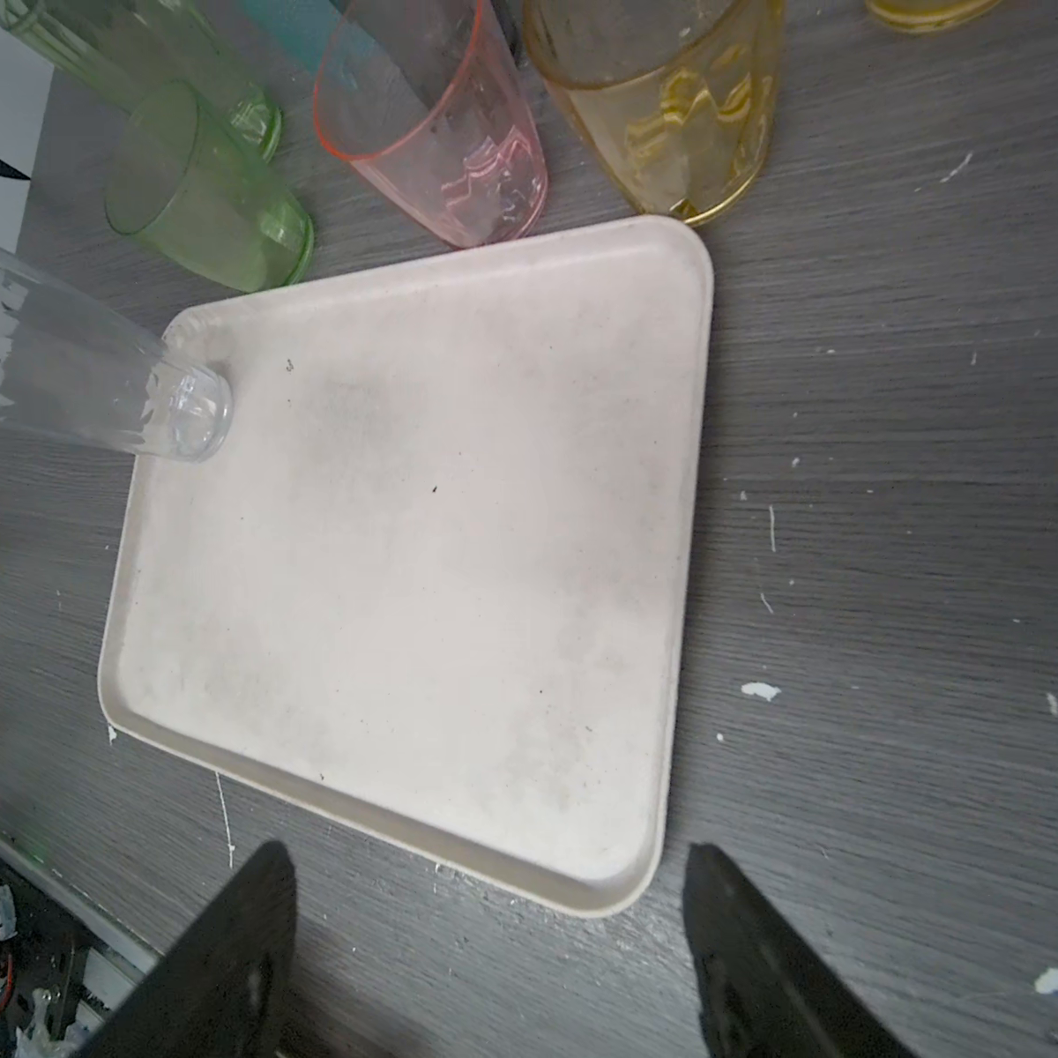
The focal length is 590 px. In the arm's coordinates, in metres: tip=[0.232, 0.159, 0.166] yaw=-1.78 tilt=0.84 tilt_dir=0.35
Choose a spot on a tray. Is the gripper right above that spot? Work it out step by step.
Tray: pixel (394, 626)
Going straight down, the gripper lands at: (713, 759)
Error right in the picture ≈ -0.150 m
Error up in the picture ≈ 0.050 m
Picture right, in the arm's axes = (cos(yaw), sin(yaw)) = (cos(-1.78), sin(-1.78)) = (-0.208, -0.978)
Picture up, in the arm's axes = (-sin(yaw), cos(yaw)) = (0.978, -0.208)
Move = error right * picture right + error up * picture up = -0.150 * (-0.208, -0.978) + 0.050 * (0.978, -0.208) = (0.080, 0.136) m
Goal = tip + move = (0.232, 0.159) + (0.080, 0.136) = (0.312, 0.295) m
Length of the move = sqrt(0.080^2 + 0.136^2) = 0.158 m
Lined up (within 0.02 m)? 0.158 >= 0.02, so no
